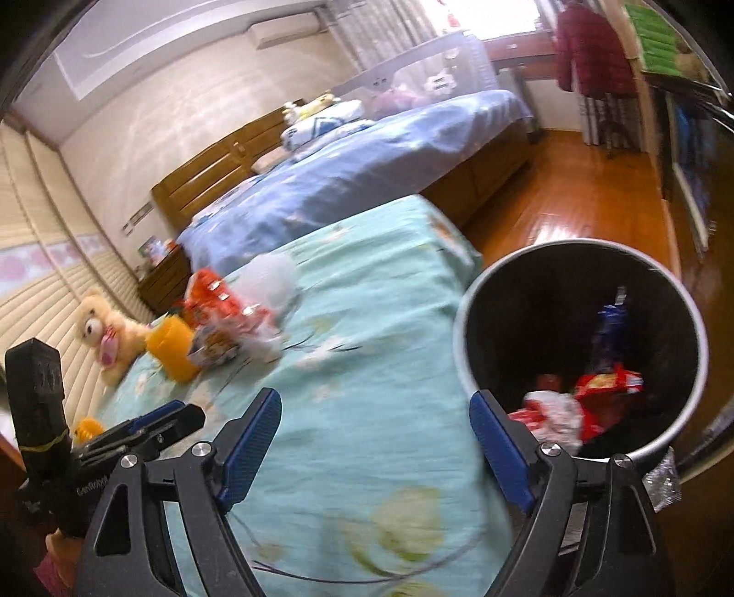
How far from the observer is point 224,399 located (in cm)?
23.4

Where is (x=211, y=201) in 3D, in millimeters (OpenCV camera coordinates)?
(-1376, -982, 2011)

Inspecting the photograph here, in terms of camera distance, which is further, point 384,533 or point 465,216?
point 465,216

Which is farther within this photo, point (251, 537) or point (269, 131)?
point (269, 131)

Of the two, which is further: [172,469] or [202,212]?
[202,212]

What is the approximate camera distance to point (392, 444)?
0.144m

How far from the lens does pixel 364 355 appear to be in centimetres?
19.8

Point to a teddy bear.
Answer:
[108, 335]

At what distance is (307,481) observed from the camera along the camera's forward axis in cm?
14.6

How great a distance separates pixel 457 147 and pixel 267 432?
1081 millimetres

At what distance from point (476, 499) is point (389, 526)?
1.73 inches

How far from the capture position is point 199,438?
0.209 meters

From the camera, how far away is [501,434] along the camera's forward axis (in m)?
0.083

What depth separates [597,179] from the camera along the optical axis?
3.452 ft

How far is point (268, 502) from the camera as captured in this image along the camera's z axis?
0.469 feet

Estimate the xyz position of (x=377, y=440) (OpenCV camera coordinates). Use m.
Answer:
(0.003, 0.069, 0.150)

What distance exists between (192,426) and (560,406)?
11.15 inches

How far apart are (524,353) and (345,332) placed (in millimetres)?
190
